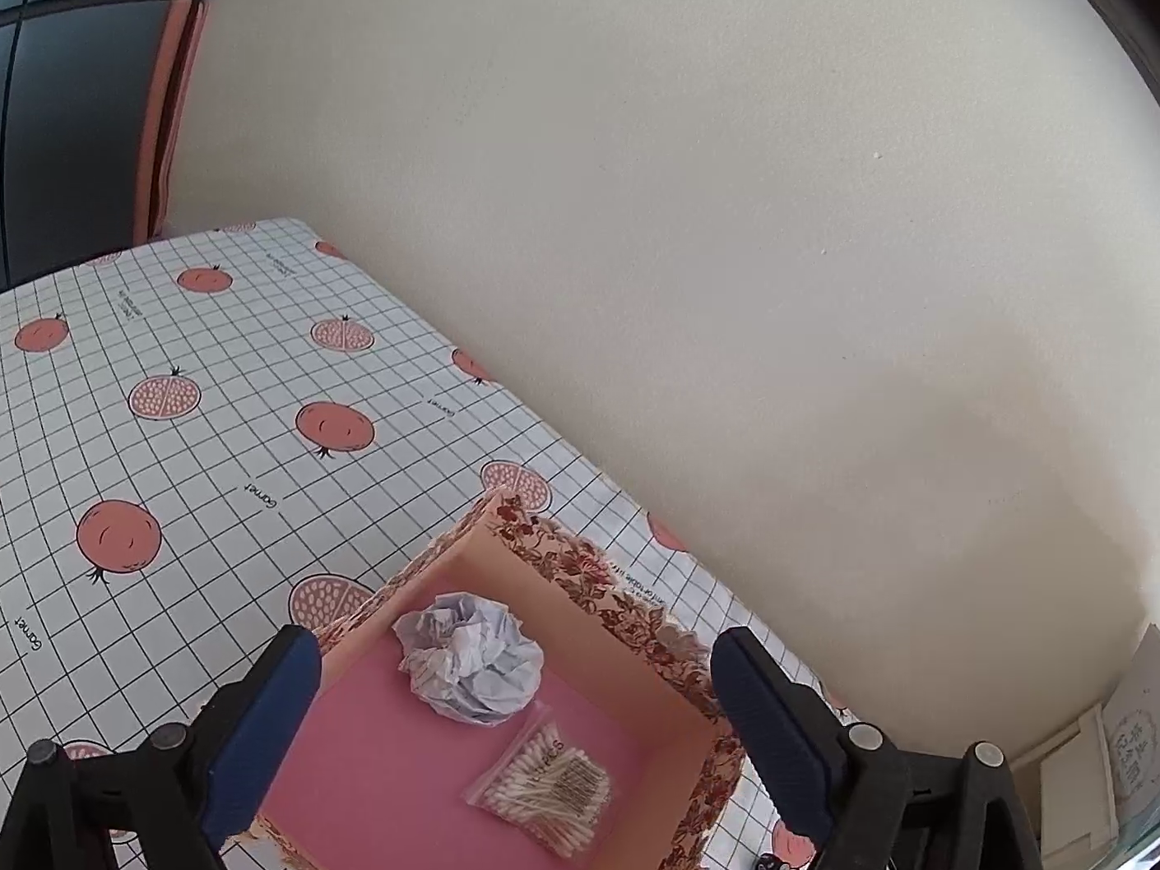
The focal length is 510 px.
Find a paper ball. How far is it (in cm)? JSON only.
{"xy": [470, 668], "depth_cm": 28.1}
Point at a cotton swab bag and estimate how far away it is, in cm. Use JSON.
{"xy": [545, 786], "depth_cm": 27.7}
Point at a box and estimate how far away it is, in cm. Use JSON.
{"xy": [668, 644], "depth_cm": 29.6}
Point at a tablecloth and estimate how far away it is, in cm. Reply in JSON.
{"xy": [104, 420], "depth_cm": 32.5}
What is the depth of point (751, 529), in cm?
53.3
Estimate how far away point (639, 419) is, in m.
0.563
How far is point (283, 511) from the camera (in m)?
0.358
